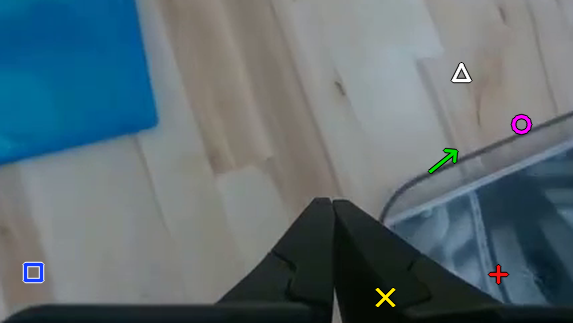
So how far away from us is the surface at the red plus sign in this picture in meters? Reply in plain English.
Somewhere near 0.251m.

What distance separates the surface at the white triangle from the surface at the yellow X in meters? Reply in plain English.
They're about 0.256m apart.

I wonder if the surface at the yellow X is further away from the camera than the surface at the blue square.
no

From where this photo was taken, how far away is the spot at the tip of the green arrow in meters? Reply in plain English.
Roughly 0.285m.

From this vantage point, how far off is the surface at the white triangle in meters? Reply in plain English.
It's 0.285m away.

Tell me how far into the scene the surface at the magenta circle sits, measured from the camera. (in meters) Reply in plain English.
I'd say 0.280m.

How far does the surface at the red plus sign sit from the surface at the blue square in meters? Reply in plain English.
I get 0.313m.

